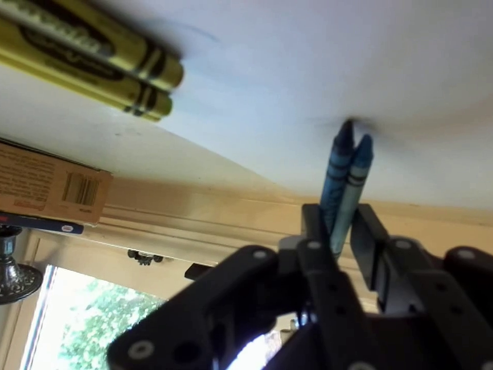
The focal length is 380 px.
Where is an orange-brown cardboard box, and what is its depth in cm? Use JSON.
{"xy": [28, 177], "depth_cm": 30.2}
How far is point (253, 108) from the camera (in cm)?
13.1
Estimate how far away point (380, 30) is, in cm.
7.5
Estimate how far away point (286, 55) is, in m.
0.091
